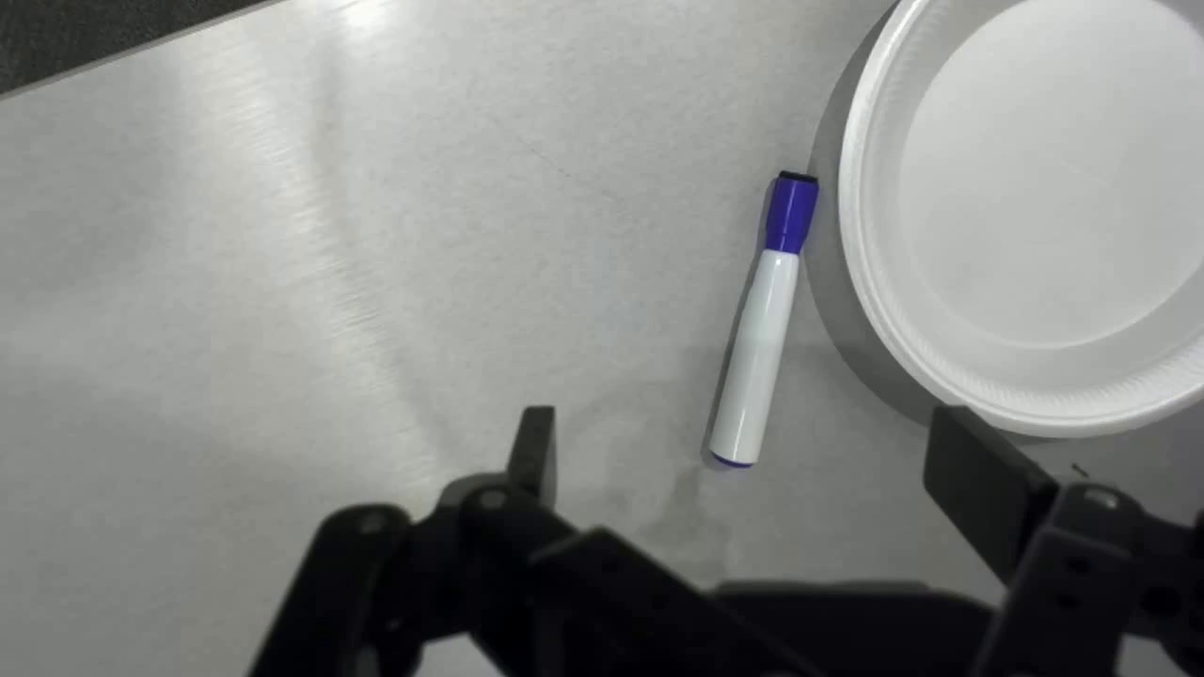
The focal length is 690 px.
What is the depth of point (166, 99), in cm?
27.5
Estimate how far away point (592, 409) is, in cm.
31.3
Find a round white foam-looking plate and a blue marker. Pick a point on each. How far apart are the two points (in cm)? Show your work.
Round white foam-looking plate: pixel (1021, 158), depth ≈ 30.1 cm
Blue marker: pixel (746, 398), depth ≈ 30.4 cm
Offset across the image ≈ 15.9 cm
Depth offset = 30.4 - 30.1 = 0.3 cm
Distance = √(offset across the image² + depth offset²) = √(15.9² + 0.3²) = 15.9 cm
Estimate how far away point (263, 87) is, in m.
0.28
